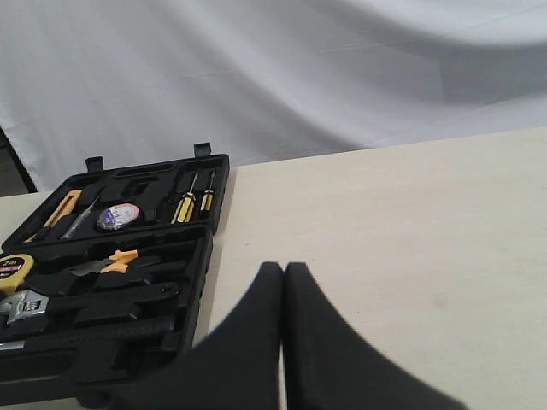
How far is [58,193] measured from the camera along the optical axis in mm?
673

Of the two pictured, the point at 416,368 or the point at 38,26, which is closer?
the point at 416,368

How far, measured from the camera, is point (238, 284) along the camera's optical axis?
44.4 cm

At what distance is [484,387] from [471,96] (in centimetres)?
83.2

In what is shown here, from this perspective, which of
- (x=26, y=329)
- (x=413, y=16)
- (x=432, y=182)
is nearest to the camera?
(x=26, y=329)

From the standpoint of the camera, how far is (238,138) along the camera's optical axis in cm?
104.0

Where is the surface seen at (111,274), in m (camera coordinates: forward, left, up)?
(0.441, 0.168, -0.091)

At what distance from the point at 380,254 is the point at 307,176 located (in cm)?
22.4

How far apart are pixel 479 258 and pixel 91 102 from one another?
2.960 feet

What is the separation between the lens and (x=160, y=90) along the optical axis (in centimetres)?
98.3

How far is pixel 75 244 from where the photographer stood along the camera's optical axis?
20.02 inches

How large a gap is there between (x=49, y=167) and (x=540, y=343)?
112.1cm

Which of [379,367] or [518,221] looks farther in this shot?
[518,221]

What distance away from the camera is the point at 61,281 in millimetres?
450

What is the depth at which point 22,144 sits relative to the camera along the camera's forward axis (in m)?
1.08

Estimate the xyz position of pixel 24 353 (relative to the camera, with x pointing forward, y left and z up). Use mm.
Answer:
(362, 212, -141)

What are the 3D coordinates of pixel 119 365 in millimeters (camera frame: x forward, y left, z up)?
(338, 122, -141)

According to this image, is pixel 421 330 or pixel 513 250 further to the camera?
pixel 513 250

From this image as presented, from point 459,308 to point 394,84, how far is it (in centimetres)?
71.0

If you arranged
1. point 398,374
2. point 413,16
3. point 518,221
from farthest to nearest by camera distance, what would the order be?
1. point 413,16
2. point 518,221
3. point 398,374

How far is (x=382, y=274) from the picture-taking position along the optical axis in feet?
1.40

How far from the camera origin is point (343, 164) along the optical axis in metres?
0.67

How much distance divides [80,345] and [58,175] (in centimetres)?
87.5
